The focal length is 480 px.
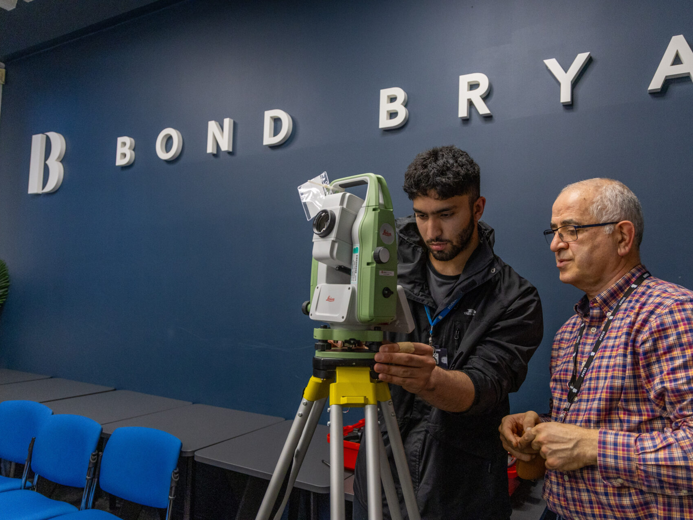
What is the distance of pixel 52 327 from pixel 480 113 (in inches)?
162

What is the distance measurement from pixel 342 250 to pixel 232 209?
231 centimetres

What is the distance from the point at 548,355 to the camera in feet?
7.36

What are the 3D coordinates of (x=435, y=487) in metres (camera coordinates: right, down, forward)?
(0.25, 0.65, 1.36)

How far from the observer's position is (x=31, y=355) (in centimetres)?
459

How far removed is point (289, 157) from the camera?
3.17 metres

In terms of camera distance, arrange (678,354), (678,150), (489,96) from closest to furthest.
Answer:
(678,354) < (678,150) < (489,96)

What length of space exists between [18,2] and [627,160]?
18.3ft

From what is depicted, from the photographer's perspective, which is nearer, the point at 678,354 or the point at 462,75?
the point at 678,354

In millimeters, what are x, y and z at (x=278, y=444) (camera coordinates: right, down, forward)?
(-360, 978, 2565)

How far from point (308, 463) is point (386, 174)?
1583mm

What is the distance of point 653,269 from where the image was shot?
2045 mm

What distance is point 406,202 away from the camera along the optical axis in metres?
2.66

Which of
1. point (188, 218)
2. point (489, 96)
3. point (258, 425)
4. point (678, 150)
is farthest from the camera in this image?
point (188, 218)

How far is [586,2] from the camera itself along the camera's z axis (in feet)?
7.30

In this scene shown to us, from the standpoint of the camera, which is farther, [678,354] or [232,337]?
[232,337]

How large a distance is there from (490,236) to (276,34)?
242 cm

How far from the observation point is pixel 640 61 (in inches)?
82.3

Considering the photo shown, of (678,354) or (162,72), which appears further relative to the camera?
(162,72)

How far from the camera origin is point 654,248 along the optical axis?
6.71 feet

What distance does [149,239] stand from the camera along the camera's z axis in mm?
3823

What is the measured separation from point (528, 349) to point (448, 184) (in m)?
0.54

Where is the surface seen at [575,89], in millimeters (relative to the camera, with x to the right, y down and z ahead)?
(1077, -802, 2235)
